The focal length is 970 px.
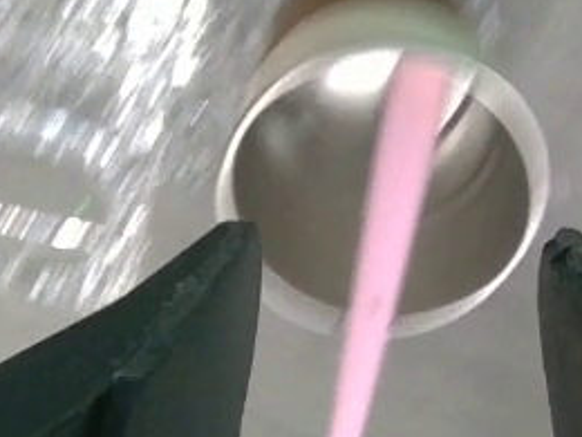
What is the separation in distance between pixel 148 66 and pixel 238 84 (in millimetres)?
94

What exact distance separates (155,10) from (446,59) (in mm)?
68

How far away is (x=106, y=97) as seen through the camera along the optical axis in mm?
220

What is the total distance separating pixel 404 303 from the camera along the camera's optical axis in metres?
0.257

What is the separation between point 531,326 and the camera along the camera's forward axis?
35.4 centimetres

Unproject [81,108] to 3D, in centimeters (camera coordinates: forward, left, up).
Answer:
(22.2, 4.6, 2.5)

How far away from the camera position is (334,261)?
258 millimetres

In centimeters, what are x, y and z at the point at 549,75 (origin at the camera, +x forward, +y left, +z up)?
(30.4, -8.4, 4.6)

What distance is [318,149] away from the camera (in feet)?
0.874

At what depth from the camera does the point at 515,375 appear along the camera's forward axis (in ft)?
1.199

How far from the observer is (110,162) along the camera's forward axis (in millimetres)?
229

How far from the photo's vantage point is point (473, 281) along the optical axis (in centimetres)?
24.7

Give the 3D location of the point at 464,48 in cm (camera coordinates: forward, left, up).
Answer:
(23.8, -4.4, 4.3)

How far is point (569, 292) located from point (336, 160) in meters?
0.156

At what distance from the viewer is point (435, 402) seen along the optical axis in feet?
1.223
